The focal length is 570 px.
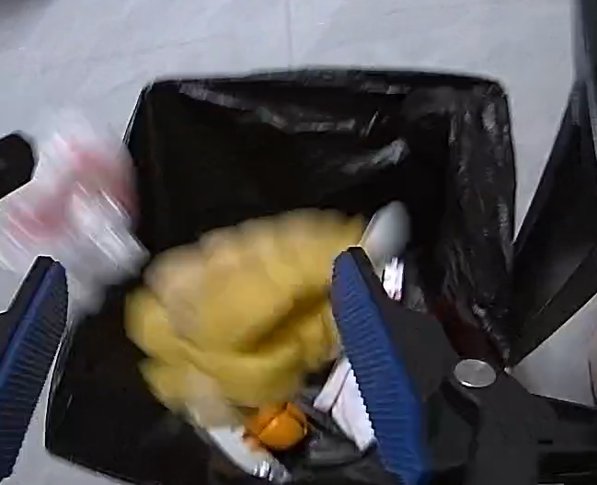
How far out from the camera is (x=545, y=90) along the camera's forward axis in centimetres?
68.2

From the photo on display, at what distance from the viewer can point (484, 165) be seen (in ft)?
1.256

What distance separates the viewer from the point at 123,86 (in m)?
0.805

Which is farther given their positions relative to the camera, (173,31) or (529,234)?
(173,31)

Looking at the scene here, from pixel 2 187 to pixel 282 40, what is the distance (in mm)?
685

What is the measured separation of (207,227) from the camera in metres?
0.579

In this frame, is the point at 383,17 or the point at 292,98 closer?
the point at 292,98

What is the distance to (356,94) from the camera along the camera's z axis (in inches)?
18.50

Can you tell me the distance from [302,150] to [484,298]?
8.78 inches

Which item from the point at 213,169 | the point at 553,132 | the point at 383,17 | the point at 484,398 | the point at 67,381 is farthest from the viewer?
the point at 383,17

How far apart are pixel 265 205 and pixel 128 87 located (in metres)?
0.377

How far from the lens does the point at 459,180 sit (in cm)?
37.3

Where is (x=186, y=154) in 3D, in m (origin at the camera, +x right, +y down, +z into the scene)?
(-0.107, -0.084, 0.531)

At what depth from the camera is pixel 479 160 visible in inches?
15.02

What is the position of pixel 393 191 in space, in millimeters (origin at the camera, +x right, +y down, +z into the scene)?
(89, -45, 528)

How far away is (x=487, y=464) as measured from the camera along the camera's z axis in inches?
2.72

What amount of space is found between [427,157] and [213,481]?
0.312 metres

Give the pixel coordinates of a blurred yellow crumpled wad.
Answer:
[246,306]
